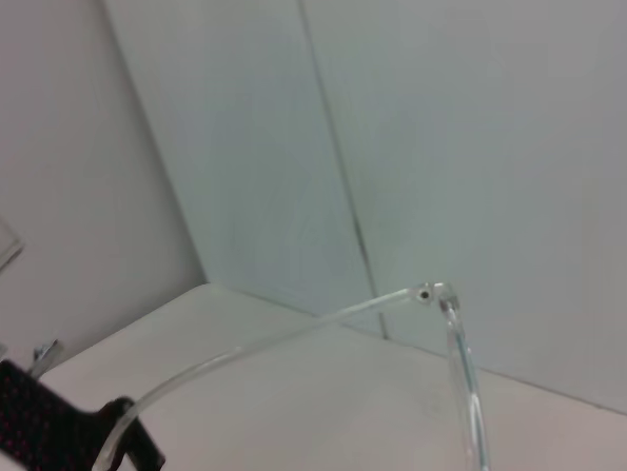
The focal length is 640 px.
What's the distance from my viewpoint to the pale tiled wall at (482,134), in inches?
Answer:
20.5 inches
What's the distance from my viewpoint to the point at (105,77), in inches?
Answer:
37.7 inches
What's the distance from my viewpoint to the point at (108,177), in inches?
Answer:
38.4 inches
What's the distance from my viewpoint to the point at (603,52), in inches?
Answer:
16.7 inches
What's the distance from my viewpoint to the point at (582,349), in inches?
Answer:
21.6 inches
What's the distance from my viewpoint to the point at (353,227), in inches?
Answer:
27.5 inches
